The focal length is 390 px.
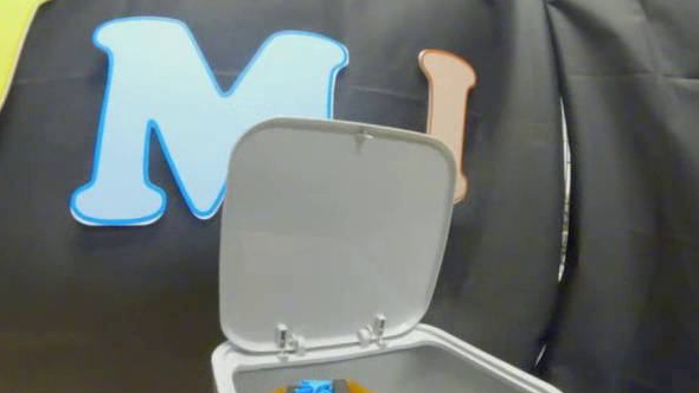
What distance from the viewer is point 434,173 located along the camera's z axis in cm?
35.8

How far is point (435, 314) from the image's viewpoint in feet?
2.427

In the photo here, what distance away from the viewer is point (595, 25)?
88.6cm

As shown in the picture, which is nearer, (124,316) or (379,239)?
(379,239)

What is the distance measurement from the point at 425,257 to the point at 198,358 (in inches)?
15.57

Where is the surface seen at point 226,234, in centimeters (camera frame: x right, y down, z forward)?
(-9.2, 3.3, 27.3)

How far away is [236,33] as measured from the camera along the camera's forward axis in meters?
0.527

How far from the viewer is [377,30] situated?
0.669 meters

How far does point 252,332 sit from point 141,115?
14.14 inches

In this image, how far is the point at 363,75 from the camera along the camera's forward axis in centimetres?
64.7

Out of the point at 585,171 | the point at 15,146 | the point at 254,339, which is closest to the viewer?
the point at 254,339

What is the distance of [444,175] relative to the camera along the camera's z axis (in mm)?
365

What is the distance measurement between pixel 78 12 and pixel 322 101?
0.425 metres

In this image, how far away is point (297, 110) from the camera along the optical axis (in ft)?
1.845

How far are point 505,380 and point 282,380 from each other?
18.4cm

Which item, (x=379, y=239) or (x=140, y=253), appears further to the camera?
(x=140, y=253)

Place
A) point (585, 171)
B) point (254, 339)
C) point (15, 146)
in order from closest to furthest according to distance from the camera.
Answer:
point (254, 339) < point (15, 146) < point (585, 171)

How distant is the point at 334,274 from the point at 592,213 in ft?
2.634

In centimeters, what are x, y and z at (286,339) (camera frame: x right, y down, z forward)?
(-5.2, 13.7, 29.7)

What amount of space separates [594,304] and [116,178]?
99.0 centimetres

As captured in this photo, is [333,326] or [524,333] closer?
[333,326]

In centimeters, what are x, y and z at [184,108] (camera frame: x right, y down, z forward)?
(-22.4, -14.2, 47.5)

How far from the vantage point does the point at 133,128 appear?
440 mm
